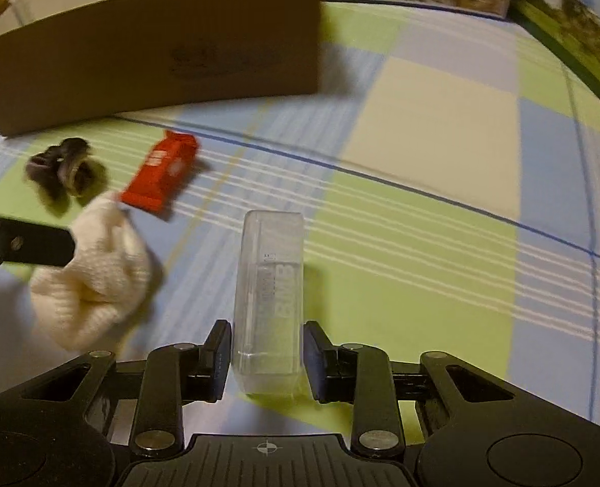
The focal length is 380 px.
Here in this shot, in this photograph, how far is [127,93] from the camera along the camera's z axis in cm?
29.2

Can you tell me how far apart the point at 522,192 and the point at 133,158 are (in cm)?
31.5

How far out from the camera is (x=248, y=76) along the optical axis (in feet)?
0.967

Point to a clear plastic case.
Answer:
(269, 294)

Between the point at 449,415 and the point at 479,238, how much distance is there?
0.207 m

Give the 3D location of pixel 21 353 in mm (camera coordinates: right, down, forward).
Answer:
(-187, 76, 200)

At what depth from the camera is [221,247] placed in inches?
9.57

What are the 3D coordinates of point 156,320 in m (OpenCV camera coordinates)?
(-0.086, 0.047, 0.216)

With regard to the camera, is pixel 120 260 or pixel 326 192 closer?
pixel 120 260

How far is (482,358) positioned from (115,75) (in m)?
0.344

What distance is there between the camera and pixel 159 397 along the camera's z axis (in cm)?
7.0

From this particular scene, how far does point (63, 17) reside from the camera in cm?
21.1

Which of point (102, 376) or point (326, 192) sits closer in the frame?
point (102, 376)

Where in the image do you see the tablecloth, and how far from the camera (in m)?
[421,131], 0.297 m

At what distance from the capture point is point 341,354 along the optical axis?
10.2cm

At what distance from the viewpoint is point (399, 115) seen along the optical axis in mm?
306

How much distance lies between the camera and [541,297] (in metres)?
0.221

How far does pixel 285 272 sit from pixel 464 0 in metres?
0.477

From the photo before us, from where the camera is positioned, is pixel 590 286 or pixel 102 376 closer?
pixel 102 376
